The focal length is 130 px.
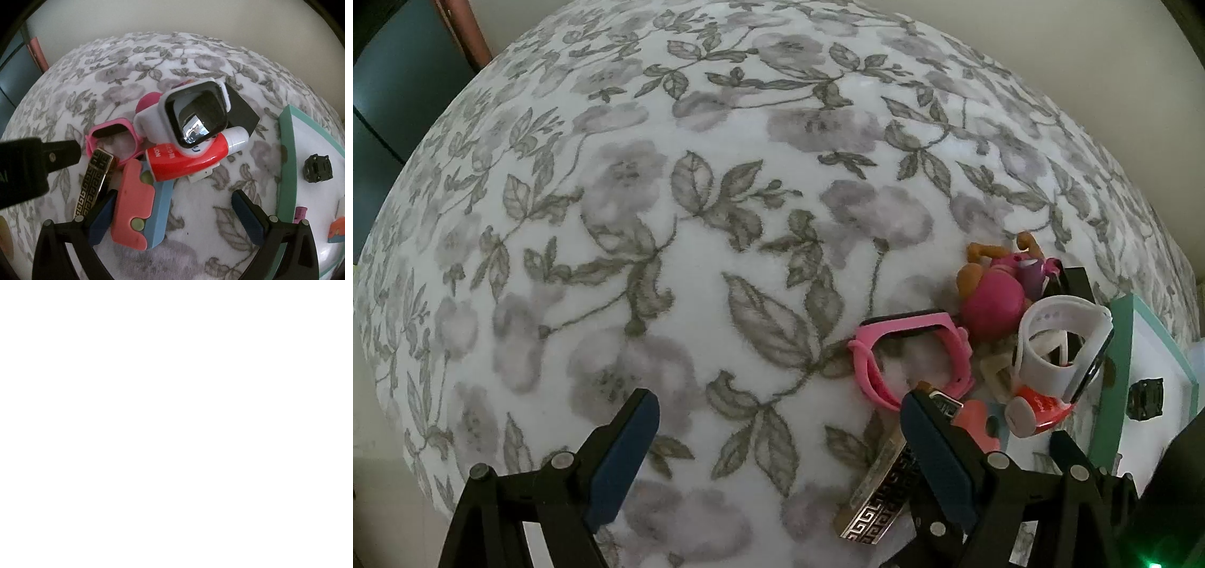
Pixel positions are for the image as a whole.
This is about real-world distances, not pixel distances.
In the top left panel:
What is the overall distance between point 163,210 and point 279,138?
0.159 metres

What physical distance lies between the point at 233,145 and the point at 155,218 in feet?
0.238

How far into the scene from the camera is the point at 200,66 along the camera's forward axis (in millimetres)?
182

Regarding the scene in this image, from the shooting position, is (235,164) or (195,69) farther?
(195,69)

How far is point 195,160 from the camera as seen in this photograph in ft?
0.254

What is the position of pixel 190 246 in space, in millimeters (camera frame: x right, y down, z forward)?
(13, 78, 90)

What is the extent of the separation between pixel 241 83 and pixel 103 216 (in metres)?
0.234

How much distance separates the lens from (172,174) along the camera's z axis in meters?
0.078

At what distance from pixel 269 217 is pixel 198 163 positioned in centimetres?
6.1

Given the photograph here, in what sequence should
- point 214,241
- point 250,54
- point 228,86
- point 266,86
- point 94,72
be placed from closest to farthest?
point 214,241 → point 228,86 → point 266,86 → point 94,72 → point 250,54

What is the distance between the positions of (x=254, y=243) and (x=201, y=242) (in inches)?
1.81

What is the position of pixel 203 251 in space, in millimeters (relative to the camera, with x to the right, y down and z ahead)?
(24, 85, 87)

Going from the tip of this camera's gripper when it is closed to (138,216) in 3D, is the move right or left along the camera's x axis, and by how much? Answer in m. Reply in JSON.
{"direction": "left", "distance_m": 0.027}

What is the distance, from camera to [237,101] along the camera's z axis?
0.109m

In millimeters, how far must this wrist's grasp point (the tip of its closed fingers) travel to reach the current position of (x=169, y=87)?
127

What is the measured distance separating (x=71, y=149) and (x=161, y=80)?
0.150 metres

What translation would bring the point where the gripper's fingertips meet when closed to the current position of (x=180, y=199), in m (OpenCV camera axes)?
(0.003, 0.004, -0.022)

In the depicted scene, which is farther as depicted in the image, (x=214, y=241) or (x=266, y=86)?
(x=266, y=86)

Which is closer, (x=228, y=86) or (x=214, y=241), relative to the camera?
(x=214, y=241)

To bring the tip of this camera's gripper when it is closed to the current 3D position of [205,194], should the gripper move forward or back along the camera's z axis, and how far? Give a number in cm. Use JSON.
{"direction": "back", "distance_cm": 2.1}

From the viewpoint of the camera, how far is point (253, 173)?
4.50 inches

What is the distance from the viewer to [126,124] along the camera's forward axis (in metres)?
0.118

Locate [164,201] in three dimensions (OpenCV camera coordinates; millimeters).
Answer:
(-7, 36, 91)

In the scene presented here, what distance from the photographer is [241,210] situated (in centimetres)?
8.6

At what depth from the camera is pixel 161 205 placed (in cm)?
8.8

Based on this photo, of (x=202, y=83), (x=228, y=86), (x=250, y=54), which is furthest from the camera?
(x=250, y=54)

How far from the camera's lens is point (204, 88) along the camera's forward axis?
2.46 inches
